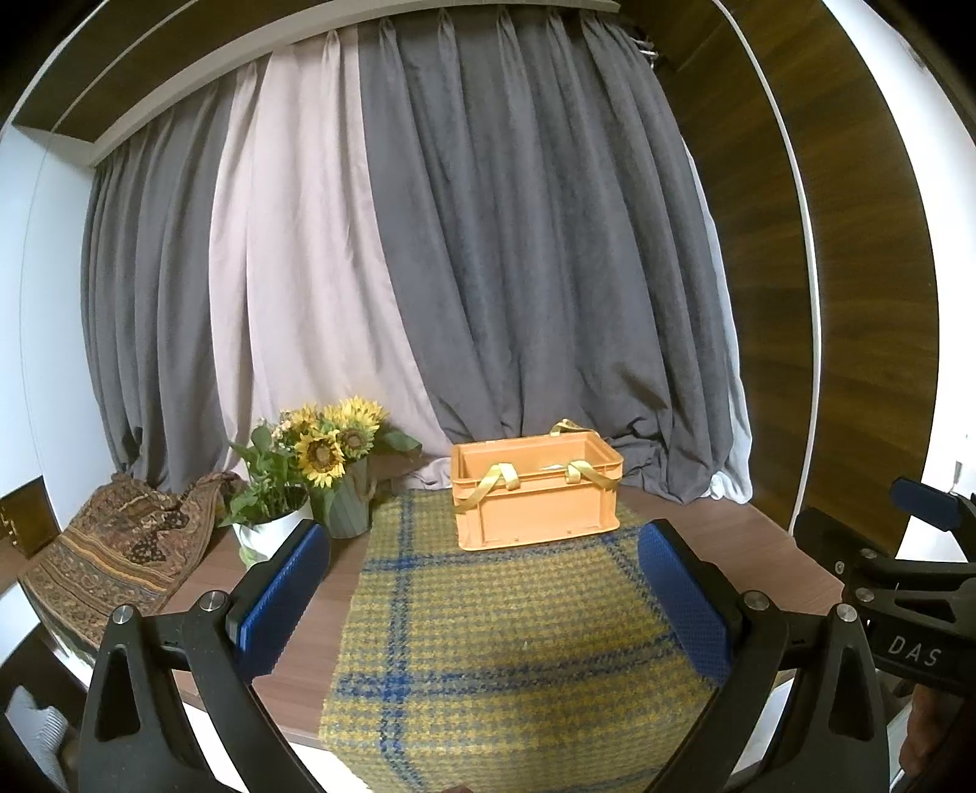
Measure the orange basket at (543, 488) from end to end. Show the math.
Physical size ≈ 28.4 cm
Edges: (453, 494), (621, 472)
Apparent size = √((621 − 453)² + (494 − 472)²) = 169 px
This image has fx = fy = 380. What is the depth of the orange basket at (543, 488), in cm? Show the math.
Distance = focal length × physical size ÷ apparent size = 380 × 28.4 ÷ 169 = 63.9 cm
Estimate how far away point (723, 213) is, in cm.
59.2
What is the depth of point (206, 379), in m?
0.765
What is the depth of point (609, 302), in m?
0.702
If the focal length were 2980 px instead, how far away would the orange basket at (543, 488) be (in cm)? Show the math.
Distance = focal length × physical size ÷ apparent size = 2980 × 28.4 ÷ 169 = 500.8 cm
